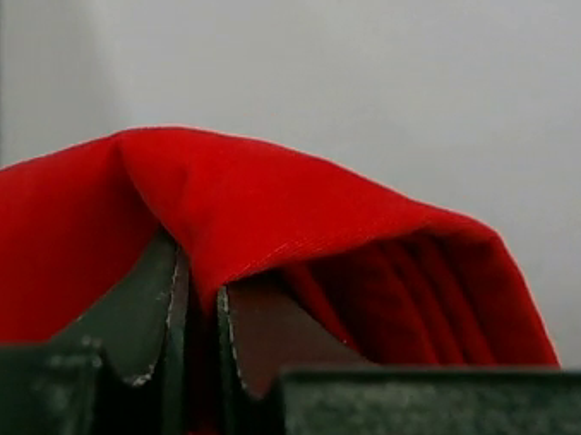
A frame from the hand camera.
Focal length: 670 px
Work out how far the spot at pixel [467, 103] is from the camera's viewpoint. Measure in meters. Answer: Around 0.668 m.
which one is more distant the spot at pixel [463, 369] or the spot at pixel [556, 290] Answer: The spot at pixel [556, 290].
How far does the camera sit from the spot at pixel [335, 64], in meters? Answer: Around 0.655 m.
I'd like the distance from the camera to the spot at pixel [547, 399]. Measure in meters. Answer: Around 0.036 m.
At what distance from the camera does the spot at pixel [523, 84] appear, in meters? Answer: Around 0.658 m.
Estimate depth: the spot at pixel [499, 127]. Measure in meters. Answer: Around 0.677 m.
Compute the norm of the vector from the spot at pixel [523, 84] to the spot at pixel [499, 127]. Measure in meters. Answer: Around 0.046 m.
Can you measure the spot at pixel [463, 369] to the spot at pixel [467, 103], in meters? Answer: Around 0.662 m.
